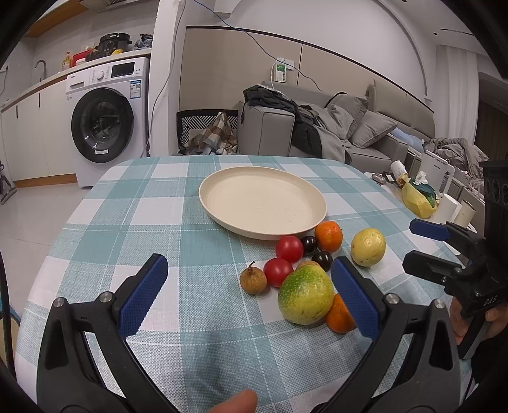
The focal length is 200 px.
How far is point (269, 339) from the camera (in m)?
0.135
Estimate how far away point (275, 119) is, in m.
0.939
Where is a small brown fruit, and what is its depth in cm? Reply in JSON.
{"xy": [253, 278], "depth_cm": 16.6}
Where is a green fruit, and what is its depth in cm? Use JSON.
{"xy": [305, 294], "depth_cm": 13.2}
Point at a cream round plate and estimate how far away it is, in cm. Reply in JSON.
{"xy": [258, 202], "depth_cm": 31.3}
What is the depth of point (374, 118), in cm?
126.3
